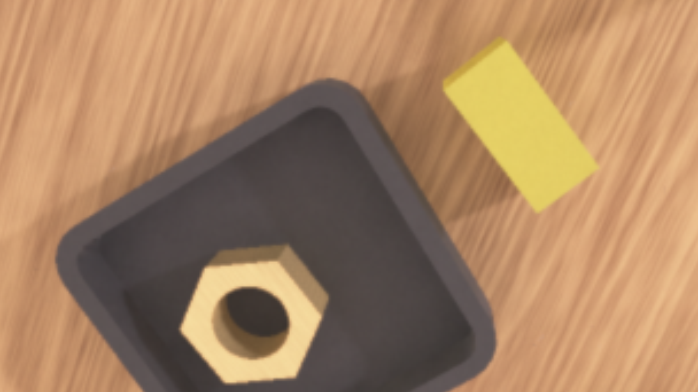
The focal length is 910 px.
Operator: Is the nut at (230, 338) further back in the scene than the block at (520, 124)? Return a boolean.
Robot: True
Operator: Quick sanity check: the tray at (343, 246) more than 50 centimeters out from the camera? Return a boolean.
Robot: False
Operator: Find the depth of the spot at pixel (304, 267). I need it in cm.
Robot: 30.1 centimeters
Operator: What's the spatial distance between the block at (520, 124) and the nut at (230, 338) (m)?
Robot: 0.117 meters
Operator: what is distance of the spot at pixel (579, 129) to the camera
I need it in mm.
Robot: 288 millimeters
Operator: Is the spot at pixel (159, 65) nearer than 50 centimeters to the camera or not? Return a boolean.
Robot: True
